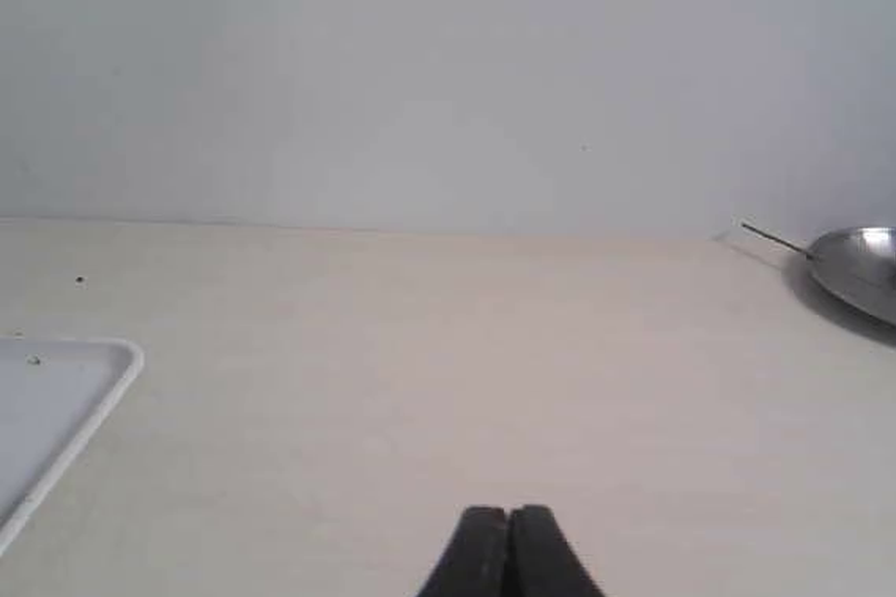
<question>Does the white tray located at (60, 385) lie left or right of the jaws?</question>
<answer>Left.</answer>
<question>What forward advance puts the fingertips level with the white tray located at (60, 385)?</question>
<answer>315 mm.</answer>
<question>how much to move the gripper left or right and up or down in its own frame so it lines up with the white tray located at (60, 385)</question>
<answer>Left by 251 mm; down by 104 mm.</answer>
